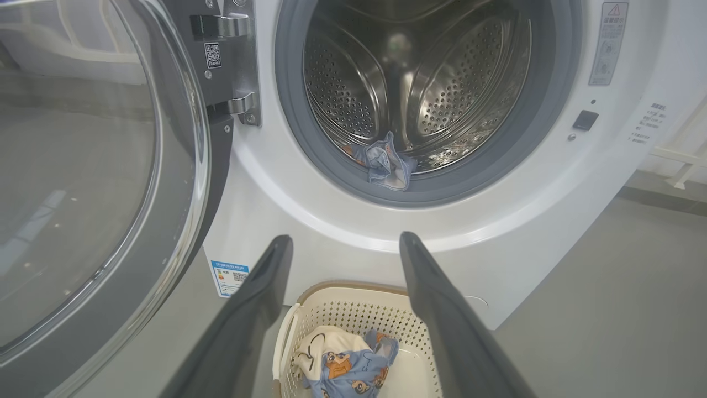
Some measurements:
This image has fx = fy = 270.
Input: Could you estimate how far the surface at (200, 324) is from the camera?
Output: approximately 0.500 metres
Input: How far into the scene is the surface at (598, 16), counting from the camera?
Output: approximately 0.244 metres
Input: In this picture, how far from the camera is the surface at (416, 122)?
Output: approximately 0.641 metres
Input: Could you check if the surface at (545, 179) is closer to the camera than 0.2 metres?
Output: no
Input: quick q: the surface at (154, 375) farther from cam than the surface at (574, 342)?
Output: no
